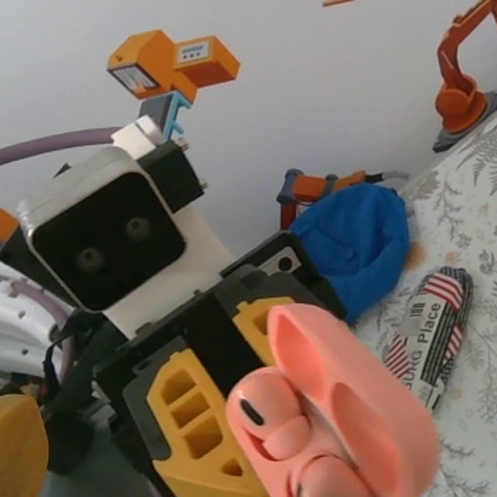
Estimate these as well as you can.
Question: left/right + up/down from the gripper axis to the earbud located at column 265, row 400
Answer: left 0.8 cm, down 2.8 cm

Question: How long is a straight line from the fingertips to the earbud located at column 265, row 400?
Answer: ~4.5 cm

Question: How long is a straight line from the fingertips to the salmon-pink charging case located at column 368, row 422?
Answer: ~2.9 cm

